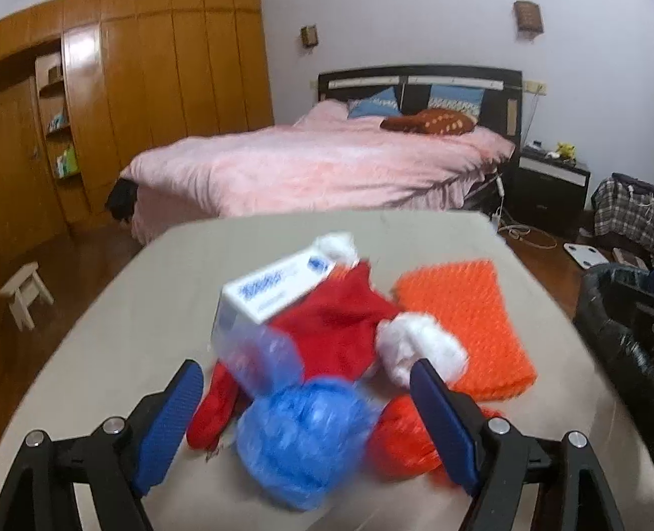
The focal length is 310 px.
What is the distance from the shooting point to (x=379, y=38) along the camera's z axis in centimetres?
217.0

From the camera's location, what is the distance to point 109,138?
2203 millimetres

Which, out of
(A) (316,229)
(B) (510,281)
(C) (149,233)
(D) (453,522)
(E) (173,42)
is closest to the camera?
(D) (453,522)

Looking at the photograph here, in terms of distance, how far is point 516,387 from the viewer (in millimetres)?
182

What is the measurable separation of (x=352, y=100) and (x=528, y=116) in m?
1.546

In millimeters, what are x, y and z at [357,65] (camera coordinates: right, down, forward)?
(312, -1892, 2462)

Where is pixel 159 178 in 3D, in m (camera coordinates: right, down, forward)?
(-0.593, -0.322, 0.962)

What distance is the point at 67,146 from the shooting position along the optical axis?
202.1cm

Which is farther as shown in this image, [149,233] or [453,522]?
[149,233]

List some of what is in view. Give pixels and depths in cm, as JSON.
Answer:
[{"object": "crumpled blue plastic bag", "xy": [306, 450], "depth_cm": 12.5}, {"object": "table", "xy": [70, 393], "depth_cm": 19.6}]

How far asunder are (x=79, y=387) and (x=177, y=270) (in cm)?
21.8

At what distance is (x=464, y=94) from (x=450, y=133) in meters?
0.627

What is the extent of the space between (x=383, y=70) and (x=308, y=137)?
142.3 centimetres

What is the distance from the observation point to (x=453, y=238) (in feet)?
1.381

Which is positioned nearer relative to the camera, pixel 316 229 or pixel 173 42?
pixel 316 229

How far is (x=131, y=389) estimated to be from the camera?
20.9cm

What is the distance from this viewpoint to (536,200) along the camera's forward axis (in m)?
1.581

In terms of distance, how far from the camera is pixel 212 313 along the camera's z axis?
0.300m
